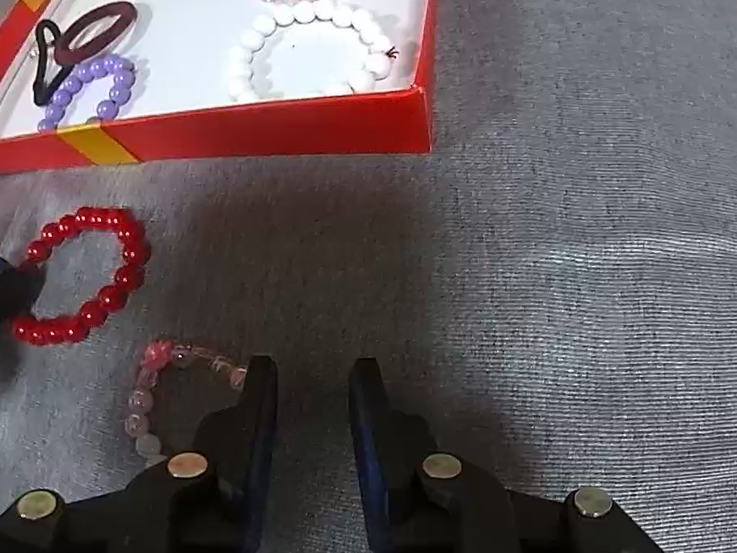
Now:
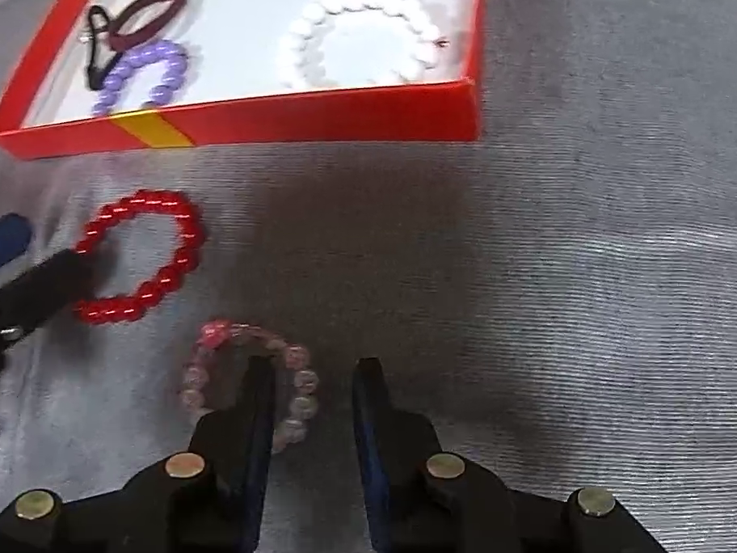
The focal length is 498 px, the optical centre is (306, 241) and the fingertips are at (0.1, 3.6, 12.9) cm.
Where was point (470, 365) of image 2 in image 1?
[426, 382]
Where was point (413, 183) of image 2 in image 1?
[363, 196]
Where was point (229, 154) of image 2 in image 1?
[175, 170]
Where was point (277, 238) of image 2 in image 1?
[223, 254]
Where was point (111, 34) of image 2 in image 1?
[60, 48]
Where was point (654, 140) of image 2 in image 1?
[614, 147]
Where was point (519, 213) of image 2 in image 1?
[474, 224]
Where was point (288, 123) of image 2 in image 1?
[235, 136]
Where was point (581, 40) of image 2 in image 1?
[537, 49]
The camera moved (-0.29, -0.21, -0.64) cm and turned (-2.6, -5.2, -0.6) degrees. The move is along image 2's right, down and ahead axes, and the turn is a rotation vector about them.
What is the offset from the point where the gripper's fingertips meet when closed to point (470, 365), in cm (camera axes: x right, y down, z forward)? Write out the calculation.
Match in image 1: (426, 382)
Lens distortion: small
Without the rotation = (426, 382) rotated by (2.6, 5.2, 0.6) degrees = (472, 363)
Disparity in x = 472 − 470 = 2 px, too small to triangulate
Depth by eye ≈ 13.3 cm
Right of the camera ≈ 4.7 cm
Down from the camera ≈ 3.5 cm
Offset = (right, down, depth) − fingertips = (4.7, 3.5, 13.3) − (0.1, 3.6, 12.9) = (4.6, -0.1, 0.4) cm
Would closing now pinch that exact spot? maybe
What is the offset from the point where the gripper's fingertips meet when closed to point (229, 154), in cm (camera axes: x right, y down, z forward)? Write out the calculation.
Match in image 1: (175, 170)
Lens distortion: small
Without the rotation = (175, 170) rotated by (2.6, 5.2, 0.6) degrees = (222, 147)
Disparity in x = 222 − 229 = -7 px, too small to triangulate
Depth by eye ≈ 19.6 cm
Right of the camera = (x − centre x) × depth / focal length = (229 − 306) × 19.6 / 498 = -3.0 cm
Down from the camera = (y − centre y) × depth / focal length = (154 − 241) × 19.6 / 498 = -3.4 cm
Offset = (right, down, depth) − fingertips = (-3.0, -3.4, 19.6) − (0.1, 3.6, 12.9) = (-3.1, -7.0, 6.7) cm
Would closing now pinch that exact spot? no
